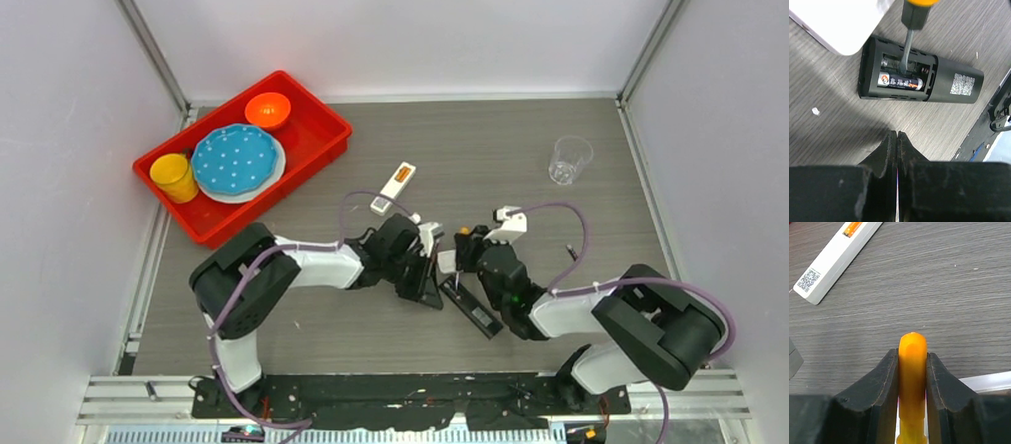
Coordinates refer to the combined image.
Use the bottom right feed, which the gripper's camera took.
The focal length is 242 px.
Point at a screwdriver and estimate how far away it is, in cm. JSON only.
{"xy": [913, 390], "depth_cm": 13.0}
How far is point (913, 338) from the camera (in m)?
0.127
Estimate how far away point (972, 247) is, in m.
0.244
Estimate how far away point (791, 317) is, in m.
0.306
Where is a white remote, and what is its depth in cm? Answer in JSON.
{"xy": [841, 245], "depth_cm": 29.2}
